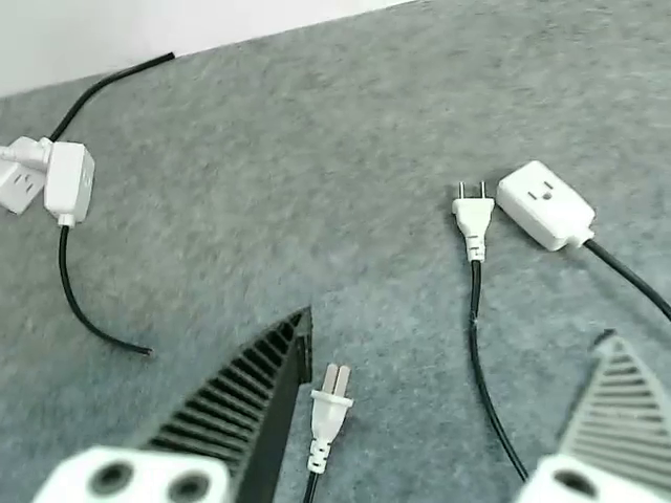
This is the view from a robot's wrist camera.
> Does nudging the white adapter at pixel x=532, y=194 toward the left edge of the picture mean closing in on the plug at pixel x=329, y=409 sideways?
yes
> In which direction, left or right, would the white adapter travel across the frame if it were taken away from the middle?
right
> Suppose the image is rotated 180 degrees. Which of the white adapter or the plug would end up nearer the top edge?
the plug
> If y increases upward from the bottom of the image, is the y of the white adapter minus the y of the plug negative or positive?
positive
